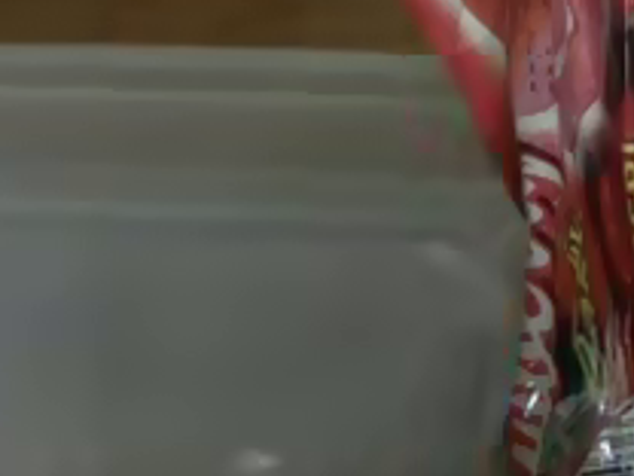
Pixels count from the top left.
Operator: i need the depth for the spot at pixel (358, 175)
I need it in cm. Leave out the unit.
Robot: 33.3
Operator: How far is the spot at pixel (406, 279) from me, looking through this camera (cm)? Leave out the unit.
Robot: 33.6
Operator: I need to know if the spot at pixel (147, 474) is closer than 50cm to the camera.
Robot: Yes
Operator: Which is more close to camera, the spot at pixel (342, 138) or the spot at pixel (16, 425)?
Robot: spot at pixel (342, 138)
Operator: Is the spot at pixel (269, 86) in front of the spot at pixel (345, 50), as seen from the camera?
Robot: Yes
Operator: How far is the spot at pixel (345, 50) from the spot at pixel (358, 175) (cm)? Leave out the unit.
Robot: 6.4
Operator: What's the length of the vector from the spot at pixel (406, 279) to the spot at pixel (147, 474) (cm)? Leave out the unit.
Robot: 10.5
